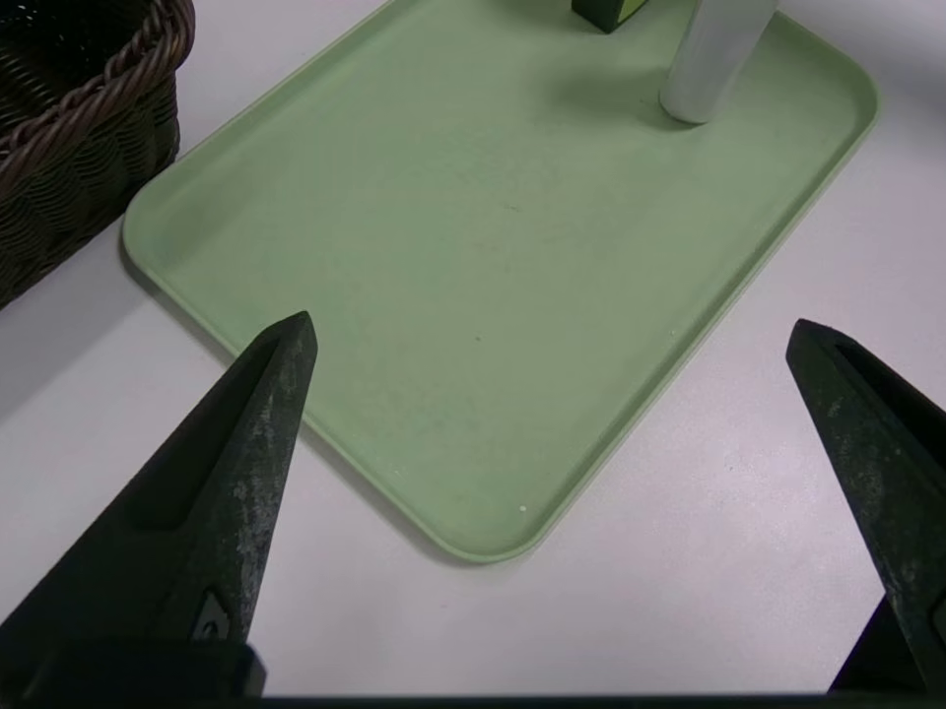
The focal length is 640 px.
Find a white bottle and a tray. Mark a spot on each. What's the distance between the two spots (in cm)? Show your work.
White bottle: pixel (693, 92), depth ≈ 35.5 cm
Tray: pixel (456, 195), depth ≈ 35.1 cm
Difference in the image plane ≈ 14.5 cm
Depth difference = 35.5 − 35.1 = 0.4 cm
Straight-line distance = √(difference in the image plane² + depth difference²) = √(14.5² + 0.4²) = 14.5 cm
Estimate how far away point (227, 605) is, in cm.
8.1
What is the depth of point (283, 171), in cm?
34.9
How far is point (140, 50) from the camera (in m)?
0.25
